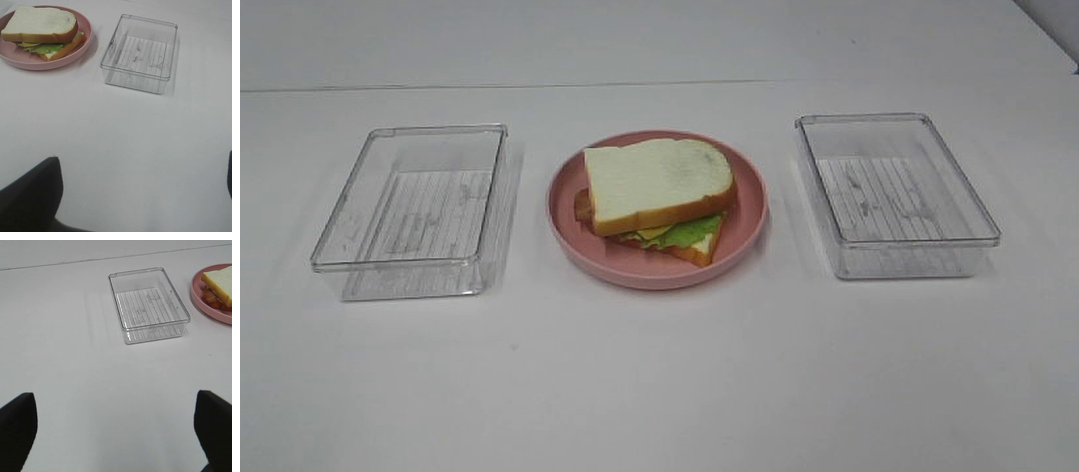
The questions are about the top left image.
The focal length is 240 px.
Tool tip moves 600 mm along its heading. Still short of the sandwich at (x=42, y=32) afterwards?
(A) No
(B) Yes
(A)
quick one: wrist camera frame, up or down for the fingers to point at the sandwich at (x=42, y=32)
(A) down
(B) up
(B)
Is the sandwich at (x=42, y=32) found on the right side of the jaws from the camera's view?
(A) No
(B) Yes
(A)
